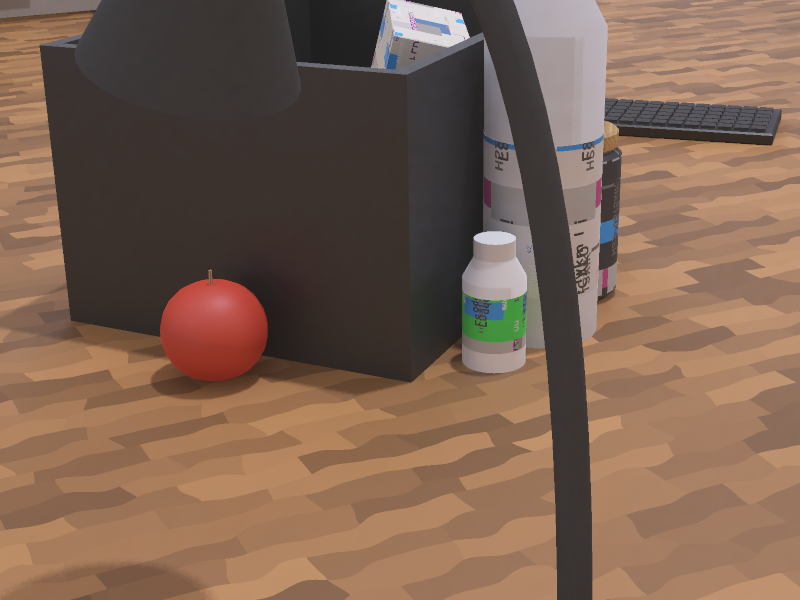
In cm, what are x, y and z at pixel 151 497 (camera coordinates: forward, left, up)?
(80.9, 14.9, -11.9)

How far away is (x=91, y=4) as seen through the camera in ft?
8.160

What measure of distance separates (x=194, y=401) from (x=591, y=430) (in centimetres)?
27.3

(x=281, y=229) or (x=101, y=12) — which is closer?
(x=101, y=12)

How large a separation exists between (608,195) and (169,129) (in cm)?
34.4

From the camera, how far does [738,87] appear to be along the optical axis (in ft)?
5.995

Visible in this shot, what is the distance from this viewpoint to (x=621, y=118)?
63.16 inches

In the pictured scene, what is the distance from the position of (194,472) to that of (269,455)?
0.049 metres

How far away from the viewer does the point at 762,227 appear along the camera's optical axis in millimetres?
1267

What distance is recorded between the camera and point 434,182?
94.3 centimetres

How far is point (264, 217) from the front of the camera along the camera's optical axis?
96.3 centimetres

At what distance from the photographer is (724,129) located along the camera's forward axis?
1.559m

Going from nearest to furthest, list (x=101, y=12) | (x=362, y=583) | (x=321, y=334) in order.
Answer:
(x=101, y=12), (x=362, y=583), (x=321, y=334)

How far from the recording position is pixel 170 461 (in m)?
0.852

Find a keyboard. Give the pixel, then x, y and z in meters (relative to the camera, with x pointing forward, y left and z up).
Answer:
(693,121), at (1.584, -0.345, 0.210)

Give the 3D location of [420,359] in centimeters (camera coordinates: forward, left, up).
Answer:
(96.5, -1.5, -4.3)

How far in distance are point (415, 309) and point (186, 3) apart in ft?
1.297
